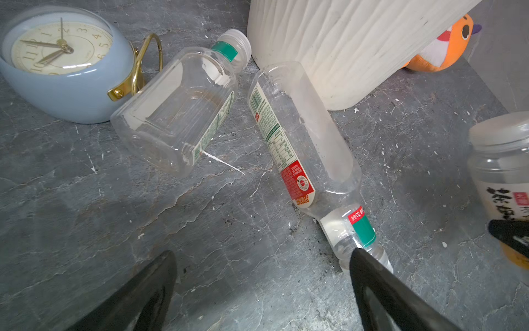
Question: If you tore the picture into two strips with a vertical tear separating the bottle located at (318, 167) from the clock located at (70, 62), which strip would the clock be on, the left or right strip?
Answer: Left

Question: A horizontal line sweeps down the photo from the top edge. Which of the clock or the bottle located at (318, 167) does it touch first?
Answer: The clock

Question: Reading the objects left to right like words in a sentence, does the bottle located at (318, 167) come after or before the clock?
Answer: After

